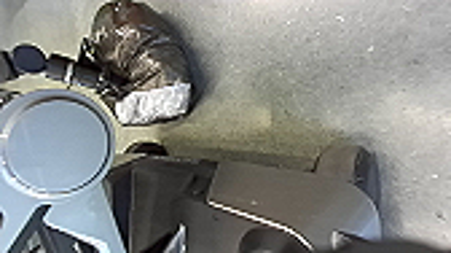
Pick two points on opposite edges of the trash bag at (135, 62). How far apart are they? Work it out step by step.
Actual span ≈ 16.5 cm
Edges: (111, 71), (179, 46)
Apparent span = √((179 − 111)² + (71 − 46)²) = 72 px
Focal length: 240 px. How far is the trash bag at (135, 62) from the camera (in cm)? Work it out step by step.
Depth = focal length × actual span / apparent span = 240 × 16.5 / 72 = 55.0 cm
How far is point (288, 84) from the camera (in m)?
0.485
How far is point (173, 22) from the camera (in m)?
0.650
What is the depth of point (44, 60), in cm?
49.9
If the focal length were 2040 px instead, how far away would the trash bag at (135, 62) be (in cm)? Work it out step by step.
Depth = focal length × actual span / apparent span = 2040 × 16.5 / 72 = 467.5 cm
